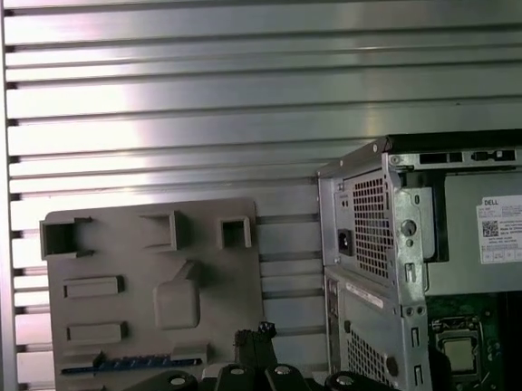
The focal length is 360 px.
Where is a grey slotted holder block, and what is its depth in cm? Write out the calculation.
Pixel: (118, 257)
Endpoints: (51, 312), (261, 295)
Size in pixels = √((261 - 51)² + (312 - 295)²) = 211 px
True size ≈ 21.7 cm
Depth = focal length · true size / size in pixels = 360 · 21.7 / 211 = 37.0 cm
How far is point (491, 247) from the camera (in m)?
0.227
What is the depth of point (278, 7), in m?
0.388
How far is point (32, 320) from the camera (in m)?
0.372
